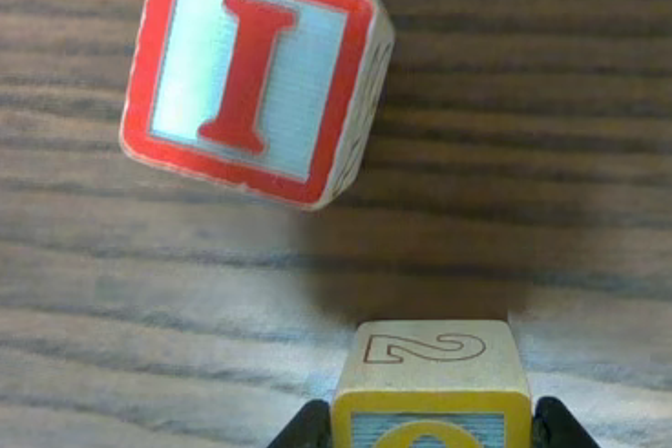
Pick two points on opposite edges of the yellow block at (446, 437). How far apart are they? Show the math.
Real size ~ 2.9 cm
Endpoints: (333, 437), (530, 437)
Apparent size = 530 - 333 = 197 px
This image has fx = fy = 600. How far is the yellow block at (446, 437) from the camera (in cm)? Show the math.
Depth = focal length * real size / apparent size = 600 * 2.9 / 197 = 8.8 cm
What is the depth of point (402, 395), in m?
0.086
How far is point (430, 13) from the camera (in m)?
0.105
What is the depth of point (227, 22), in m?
0.077
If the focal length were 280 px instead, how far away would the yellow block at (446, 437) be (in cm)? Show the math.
Depth = focal length * real size / apparent size = 280 * 2.9 / 197 = 4.1 cm
